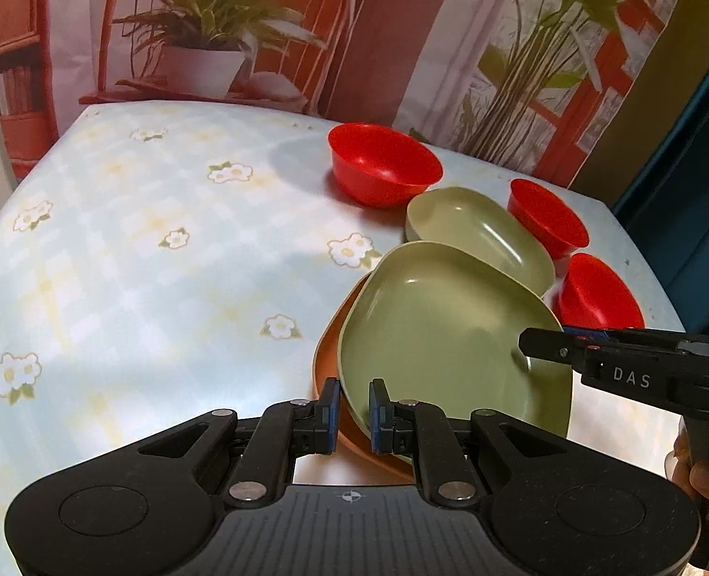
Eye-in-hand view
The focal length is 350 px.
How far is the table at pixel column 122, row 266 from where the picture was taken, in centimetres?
22.5 cm
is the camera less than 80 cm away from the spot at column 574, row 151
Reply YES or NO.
YES
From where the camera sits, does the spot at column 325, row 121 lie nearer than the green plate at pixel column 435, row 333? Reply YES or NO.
NO
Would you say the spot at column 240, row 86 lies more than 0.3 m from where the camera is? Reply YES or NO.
YES
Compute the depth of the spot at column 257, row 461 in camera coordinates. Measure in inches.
2.7 in
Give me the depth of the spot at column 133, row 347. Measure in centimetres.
19.2 cm
